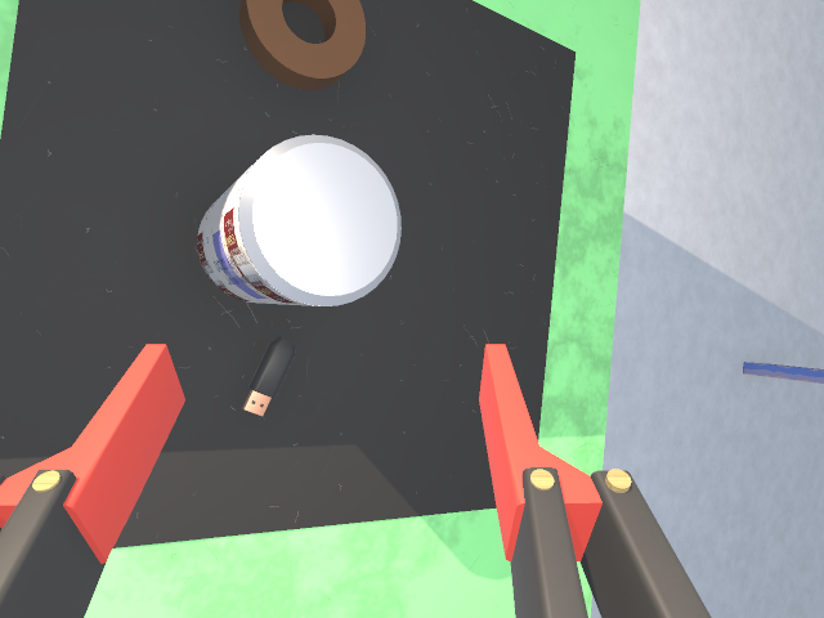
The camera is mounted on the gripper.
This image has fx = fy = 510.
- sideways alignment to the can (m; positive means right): -0.017
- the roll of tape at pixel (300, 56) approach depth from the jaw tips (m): 0.216
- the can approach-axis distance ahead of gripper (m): 0.066
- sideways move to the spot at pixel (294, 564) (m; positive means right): -0.049
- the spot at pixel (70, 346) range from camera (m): 0.258
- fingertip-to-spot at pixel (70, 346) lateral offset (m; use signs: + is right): -0.148
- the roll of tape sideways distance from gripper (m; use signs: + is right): -0.038
